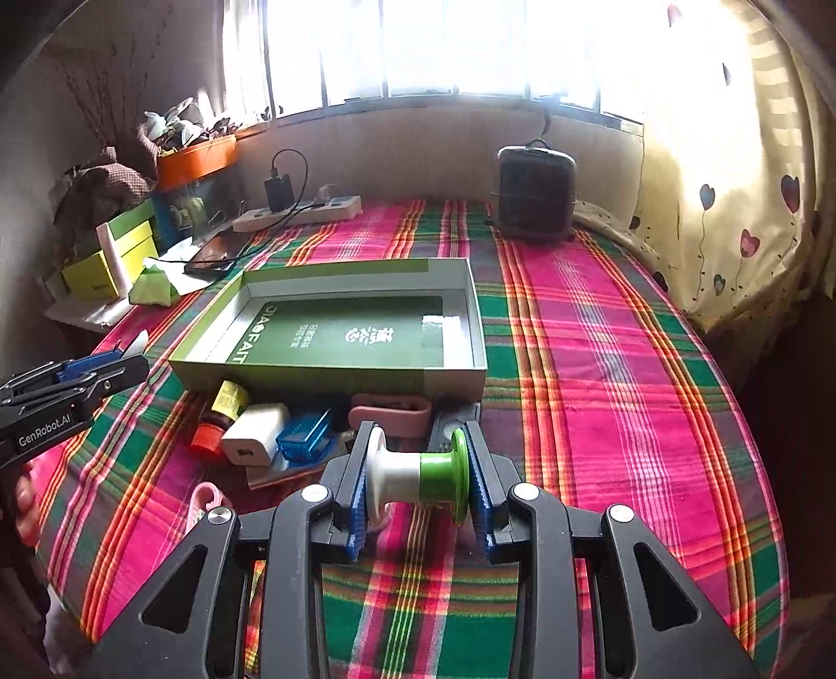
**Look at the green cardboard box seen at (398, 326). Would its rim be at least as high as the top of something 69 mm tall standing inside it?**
Nope.

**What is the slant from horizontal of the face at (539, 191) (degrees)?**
83 deg.

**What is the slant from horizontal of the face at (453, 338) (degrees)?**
1 deg.

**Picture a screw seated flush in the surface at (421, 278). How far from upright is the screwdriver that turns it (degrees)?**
86 deg.

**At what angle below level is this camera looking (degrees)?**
40 deg.

